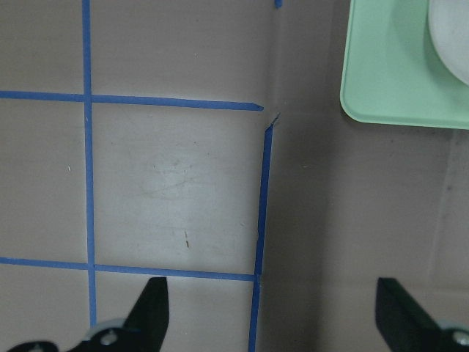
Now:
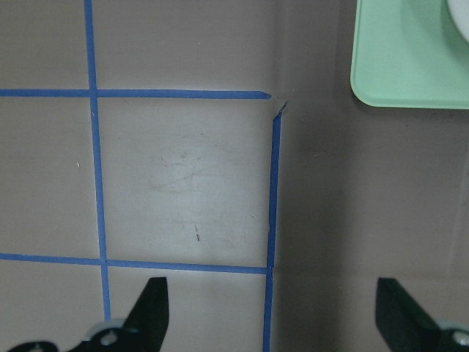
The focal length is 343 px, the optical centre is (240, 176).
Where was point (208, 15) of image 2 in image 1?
[205, 28]
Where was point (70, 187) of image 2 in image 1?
[60, 191]
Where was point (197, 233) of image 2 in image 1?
[187, 240]
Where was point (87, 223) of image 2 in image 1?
[76, 227]
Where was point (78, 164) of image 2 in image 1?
[69, 168]
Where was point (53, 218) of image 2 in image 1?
[41, 222]
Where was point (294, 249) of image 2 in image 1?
[281, 257]
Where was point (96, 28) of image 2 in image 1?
[93, 35]
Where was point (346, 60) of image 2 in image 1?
[337, 77]
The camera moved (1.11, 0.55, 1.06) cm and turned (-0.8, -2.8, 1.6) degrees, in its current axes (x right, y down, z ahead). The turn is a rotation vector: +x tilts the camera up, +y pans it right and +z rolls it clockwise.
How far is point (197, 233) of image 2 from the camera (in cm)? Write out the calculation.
In image 1: (187, 240)
Lens distortion: small
Corrected for the turn = (187, 240) rotated by (0.8, 2.8, -1.6) degrees = (206, 236)
Disparity in x = 206 - 197 = 9 px, too small to triangulate
Depth by eye ≈ 47.7 cm
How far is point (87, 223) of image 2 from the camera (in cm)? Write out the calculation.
In image 1: (76, 227)
Lens distortion: small
Corrected for the turn = (76, 227) rotated by (0.8, 2.8, -1.6) degrees = (98, 225)
Disparity in x = 98 - 87 = 11 px
Pixels from centre = 98 - 240 = -142 px
Depth = (focal length * move right - pixels from centre * move ahead) / disparity = (343 * 1.11 - (-142) * 1.06) / 11 = (380.73 - (-150.52)) / 11 = 531.25 / 11 = 48.3 cm
